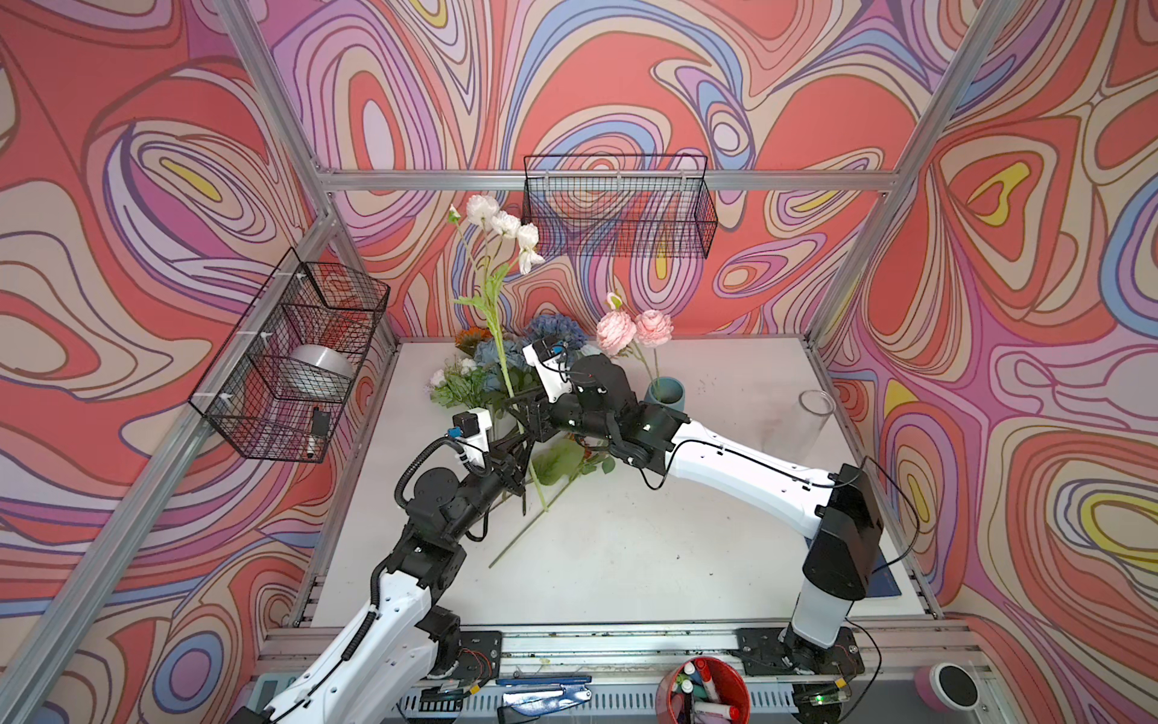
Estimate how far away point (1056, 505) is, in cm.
62.8
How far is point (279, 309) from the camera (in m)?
0.76
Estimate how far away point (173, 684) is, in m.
0.59
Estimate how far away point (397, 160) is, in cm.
91.0
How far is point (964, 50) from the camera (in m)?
0.76
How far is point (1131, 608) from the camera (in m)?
0.54
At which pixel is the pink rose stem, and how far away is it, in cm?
(619, 333), 74.3 cm
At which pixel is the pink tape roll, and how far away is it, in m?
(931, 691), 0.681 m
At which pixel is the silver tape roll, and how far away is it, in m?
(319, 371), 0.712 m
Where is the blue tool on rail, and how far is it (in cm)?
(526, 695), 69.0 cm
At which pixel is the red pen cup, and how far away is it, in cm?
(704, 689), 65.0 cm
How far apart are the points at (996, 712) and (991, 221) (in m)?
0.80
